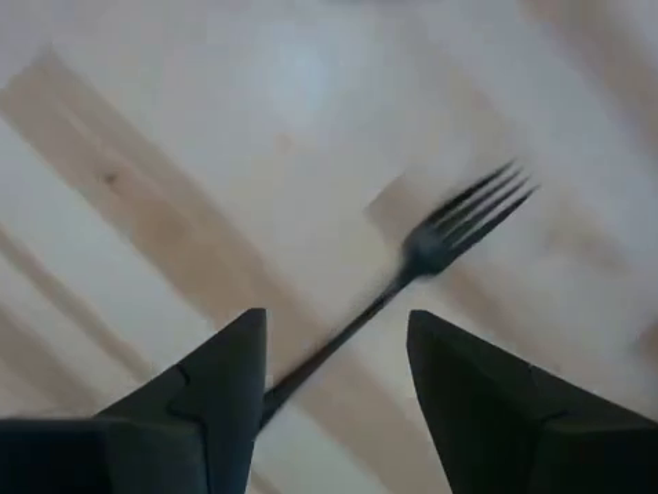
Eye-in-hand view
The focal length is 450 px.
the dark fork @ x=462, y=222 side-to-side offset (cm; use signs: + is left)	-7.3
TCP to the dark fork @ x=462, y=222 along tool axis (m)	0.120
